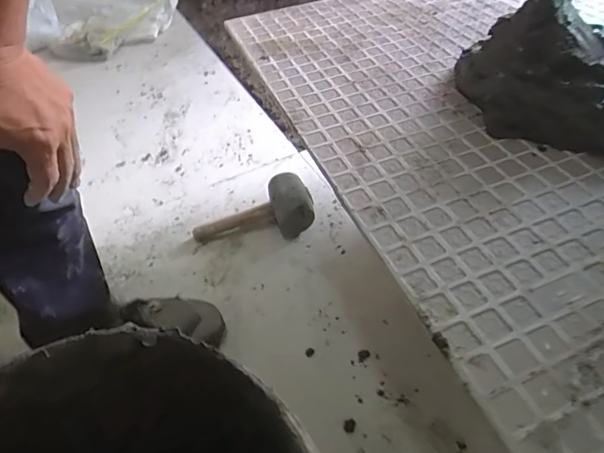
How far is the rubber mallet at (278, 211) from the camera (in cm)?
88.4
